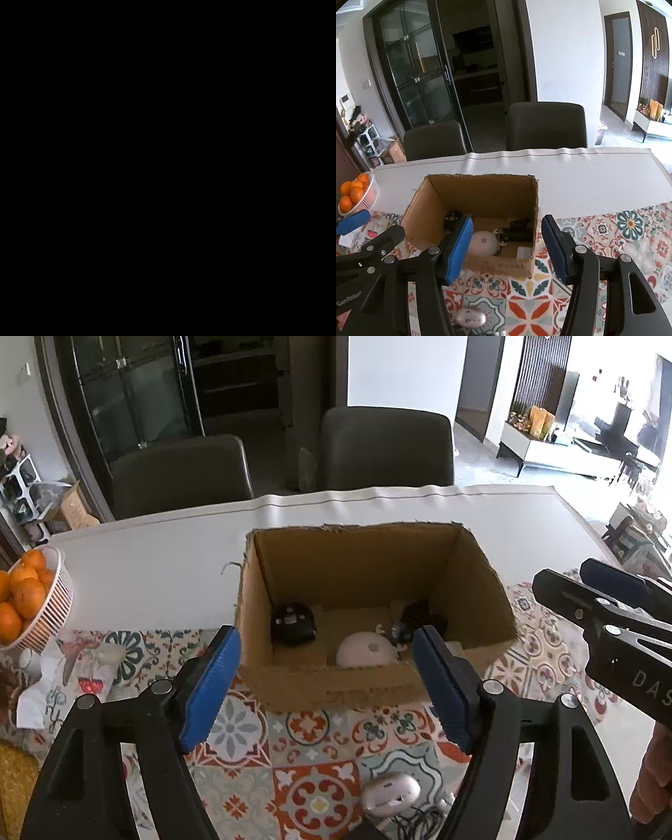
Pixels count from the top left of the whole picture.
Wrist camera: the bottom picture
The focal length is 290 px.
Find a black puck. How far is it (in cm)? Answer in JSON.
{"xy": [293, 622], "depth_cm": 33.6}
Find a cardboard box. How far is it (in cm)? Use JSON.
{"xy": [368, 677], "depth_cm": 20.4}
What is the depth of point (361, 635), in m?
0.33
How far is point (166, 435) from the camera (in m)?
1.26
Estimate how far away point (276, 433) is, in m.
2.47
